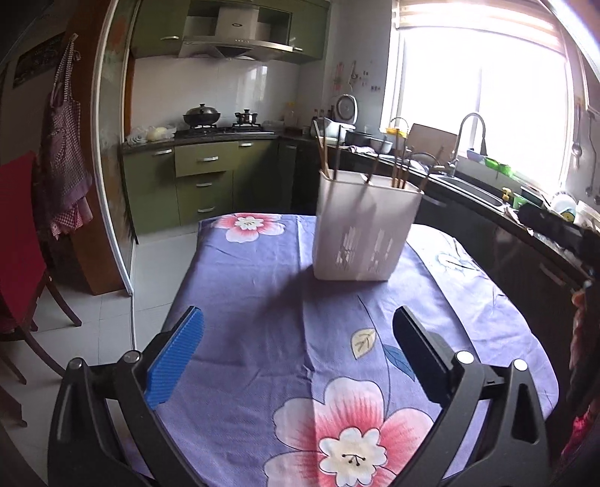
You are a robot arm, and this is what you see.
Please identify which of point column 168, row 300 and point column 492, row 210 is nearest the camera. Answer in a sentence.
Measured from the camera, the closer of point column 168, row 300 and point column 492, row 210 is point column 492, row 210.

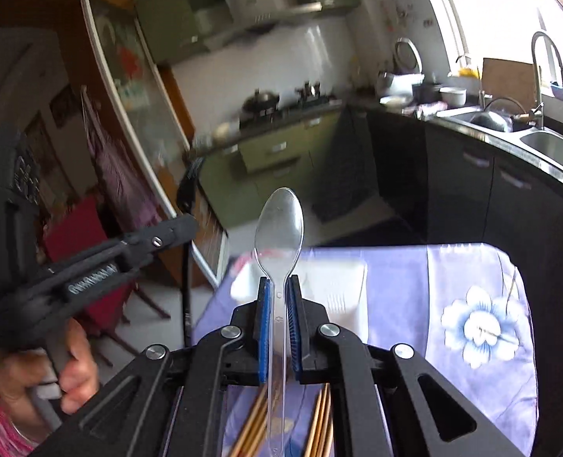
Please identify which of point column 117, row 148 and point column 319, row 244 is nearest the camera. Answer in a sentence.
Measured from the camera, the closer of point column 117, row 148 and point column 319, row 244 is point column 117, row 148.

